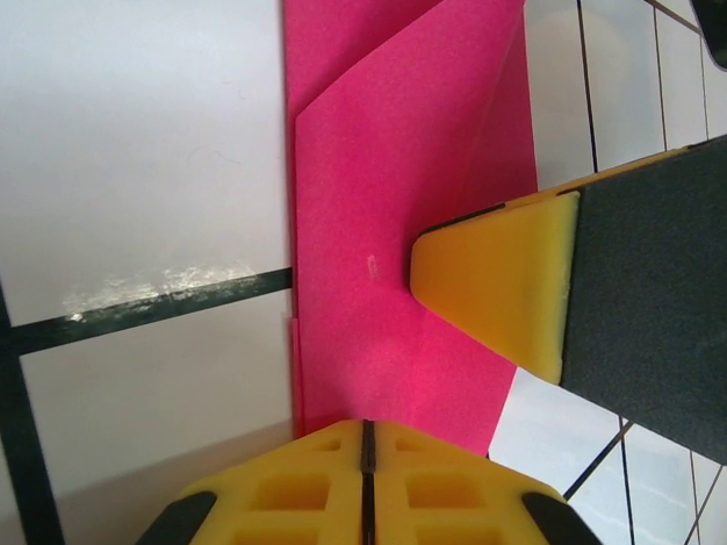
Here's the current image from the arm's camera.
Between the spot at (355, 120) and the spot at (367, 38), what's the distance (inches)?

0.8

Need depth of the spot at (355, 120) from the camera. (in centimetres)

9.9

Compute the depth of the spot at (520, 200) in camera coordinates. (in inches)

4.1

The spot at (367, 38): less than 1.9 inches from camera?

No

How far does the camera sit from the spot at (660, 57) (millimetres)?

251

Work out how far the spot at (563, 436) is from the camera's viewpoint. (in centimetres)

16.5

